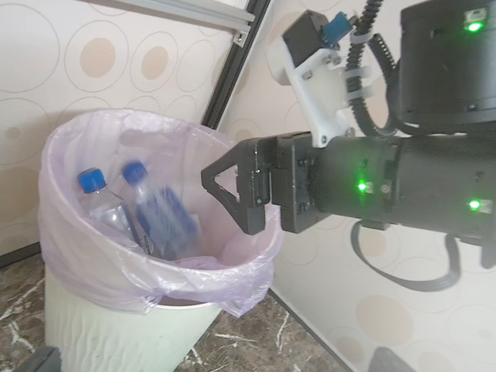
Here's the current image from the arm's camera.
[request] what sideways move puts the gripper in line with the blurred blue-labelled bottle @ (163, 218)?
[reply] 66 mm left
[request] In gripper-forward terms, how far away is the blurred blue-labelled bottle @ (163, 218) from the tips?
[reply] 302 mm
